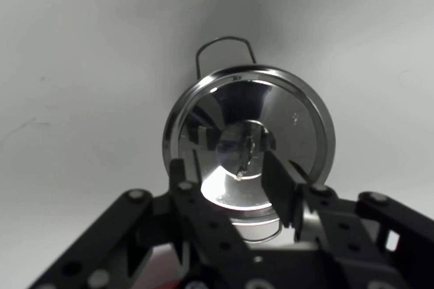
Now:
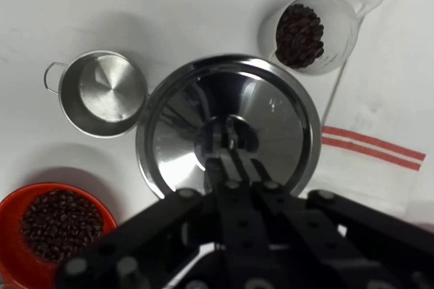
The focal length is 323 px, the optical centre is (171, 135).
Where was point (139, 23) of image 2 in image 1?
[222, 2]
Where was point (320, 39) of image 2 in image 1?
out of view
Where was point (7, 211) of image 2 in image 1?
out of view
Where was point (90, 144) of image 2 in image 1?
hidden
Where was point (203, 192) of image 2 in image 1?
moved
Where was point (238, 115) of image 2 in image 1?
moved
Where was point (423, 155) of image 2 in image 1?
out of view
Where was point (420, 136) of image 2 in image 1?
out of view
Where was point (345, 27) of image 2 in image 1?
out of view
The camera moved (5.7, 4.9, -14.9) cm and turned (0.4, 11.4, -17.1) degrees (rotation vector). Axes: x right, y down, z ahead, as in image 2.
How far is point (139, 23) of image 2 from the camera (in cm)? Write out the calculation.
In image 1: (222, 2)
Lens distortion: small
Without the rotation = (222, 2) rotated by (-0.4, -11.4, 17.1) degrees = (194, 19)
Shift in x = 194 - 139 = 55 px
Pixels from centre = 194 - 171 = 23 px
Depth = (focal length * move right - pixels from centre * move ahead) / shift = (323 * 5.7 - 23 * (-14.9)) / 55 = (1841.1 - (-342.7)) / 55 = 2183.8 / 55 = 39.7 cm
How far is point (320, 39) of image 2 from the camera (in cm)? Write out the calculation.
In image 1: out of view, so can't triangulate
Depth ≈ 35.7 cm
